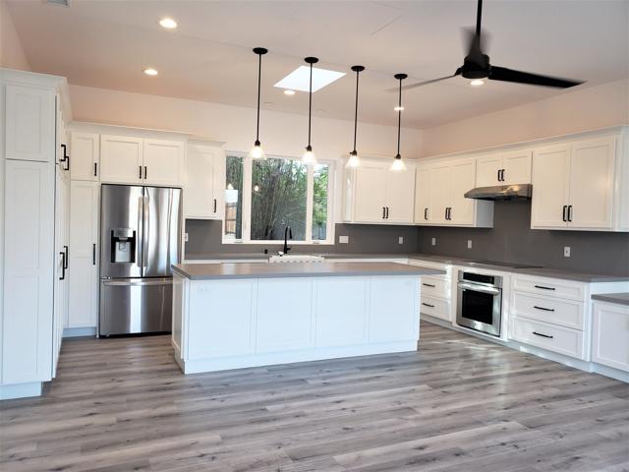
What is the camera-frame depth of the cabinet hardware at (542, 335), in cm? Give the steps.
Edge pixels: (531, 332), (553, 337)
Real size across the view ~ 23.9 cm
Size in the image = sqrt((553 - 531)**2 + (337 - 332)**2) = 23 px
Focal length ~ 470 px
Distance from the camera = focal length * real size / size in the image = 470 * 23.9 / 23 = 488.4 cm
